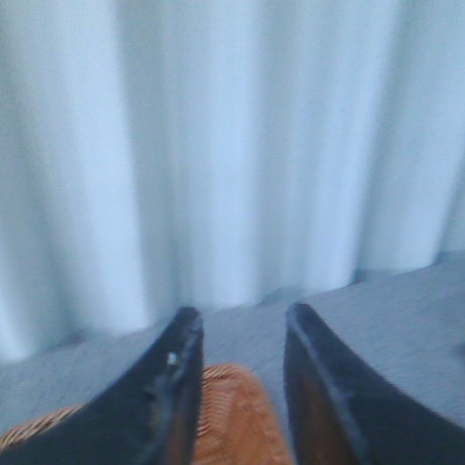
- gripper advance needed to reach the brown basket @ (x=240, y=448) (cm): 25.4
- Wrist-cam up/down from the gripper axis toward the brown basket @ (x=240, y=448): down
